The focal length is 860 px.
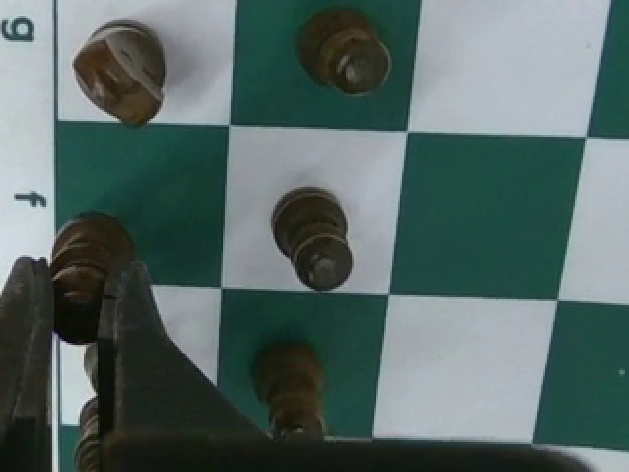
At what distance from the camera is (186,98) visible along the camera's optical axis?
177 millimetres

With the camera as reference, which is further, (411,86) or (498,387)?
(498,387)

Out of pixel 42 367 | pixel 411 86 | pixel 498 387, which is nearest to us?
pixel 42 367

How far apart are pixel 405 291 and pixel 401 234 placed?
1.4 cm

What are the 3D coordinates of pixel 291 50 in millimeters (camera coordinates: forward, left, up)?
(177, 5, 38)

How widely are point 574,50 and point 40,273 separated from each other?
118 millimetres

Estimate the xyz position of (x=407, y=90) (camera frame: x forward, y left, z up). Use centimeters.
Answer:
(18.4, -1.8, 3.0)

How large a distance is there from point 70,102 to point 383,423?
105 mm

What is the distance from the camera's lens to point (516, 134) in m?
0.191

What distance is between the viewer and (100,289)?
0.411ft

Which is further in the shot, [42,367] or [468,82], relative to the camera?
[468,82]

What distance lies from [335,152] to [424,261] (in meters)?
0.033

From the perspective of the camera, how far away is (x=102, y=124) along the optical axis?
17.7cm

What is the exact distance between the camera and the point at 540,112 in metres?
0.190

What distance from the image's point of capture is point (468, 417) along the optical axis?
216 millimetres

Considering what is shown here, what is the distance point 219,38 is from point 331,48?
0.029 m

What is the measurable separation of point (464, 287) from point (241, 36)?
0.075 m

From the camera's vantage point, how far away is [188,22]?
17.2cm

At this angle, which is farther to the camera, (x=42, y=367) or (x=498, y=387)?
(x=498, y=387)

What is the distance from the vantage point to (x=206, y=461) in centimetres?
3.3

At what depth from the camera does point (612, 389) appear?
21.7cm

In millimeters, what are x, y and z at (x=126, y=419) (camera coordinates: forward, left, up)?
(80, 18, -17)

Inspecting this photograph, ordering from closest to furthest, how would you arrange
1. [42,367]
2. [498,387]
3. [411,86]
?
[42,367] → [411,86] → [498,387]
